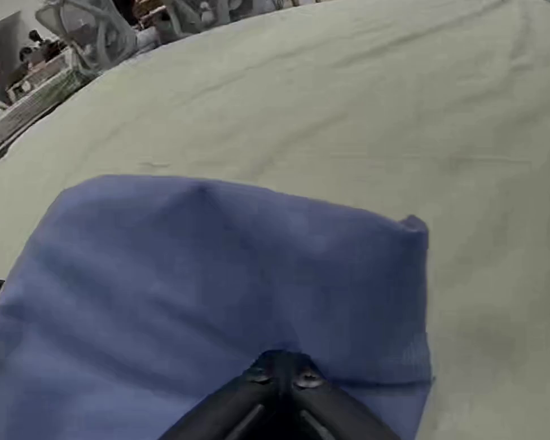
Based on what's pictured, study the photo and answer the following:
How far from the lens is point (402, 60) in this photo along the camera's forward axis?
0.995 feet

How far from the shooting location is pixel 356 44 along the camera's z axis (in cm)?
38.2

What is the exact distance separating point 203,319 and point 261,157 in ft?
0.47

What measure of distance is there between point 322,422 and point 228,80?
42.5 cm

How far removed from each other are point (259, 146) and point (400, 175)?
4.54 inches

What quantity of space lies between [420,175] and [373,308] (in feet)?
0.33

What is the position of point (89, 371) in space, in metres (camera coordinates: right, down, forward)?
(-0.090, 0.072, 0.128)

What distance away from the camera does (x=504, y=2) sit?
44.2 cm

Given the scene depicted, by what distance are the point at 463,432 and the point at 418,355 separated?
34mm

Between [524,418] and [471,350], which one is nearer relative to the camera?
[524,418]

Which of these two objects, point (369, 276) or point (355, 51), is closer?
point (369, 276)

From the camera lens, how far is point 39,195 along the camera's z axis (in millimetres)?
357

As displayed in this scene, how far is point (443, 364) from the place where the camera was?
0.10 metres

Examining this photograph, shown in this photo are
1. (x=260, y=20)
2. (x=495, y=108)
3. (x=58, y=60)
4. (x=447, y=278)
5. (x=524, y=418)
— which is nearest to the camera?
(x=524, y=418)

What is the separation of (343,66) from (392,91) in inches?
3.82

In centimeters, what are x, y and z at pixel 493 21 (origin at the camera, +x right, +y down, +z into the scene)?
(32.9, -30.3, 35.1)

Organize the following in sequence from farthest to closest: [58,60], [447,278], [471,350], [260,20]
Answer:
[58,60], [260,20], [447,278], [471,350]

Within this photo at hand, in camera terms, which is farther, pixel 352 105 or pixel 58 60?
pixel 58 60

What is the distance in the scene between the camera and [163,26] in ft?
5.28

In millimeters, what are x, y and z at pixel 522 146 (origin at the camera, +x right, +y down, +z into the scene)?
(159, -47, 163)

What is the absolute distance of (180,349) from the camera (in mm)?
124

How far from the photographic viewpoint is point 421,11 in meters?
0.46

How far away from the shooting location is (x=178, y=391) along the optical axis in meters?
0.12
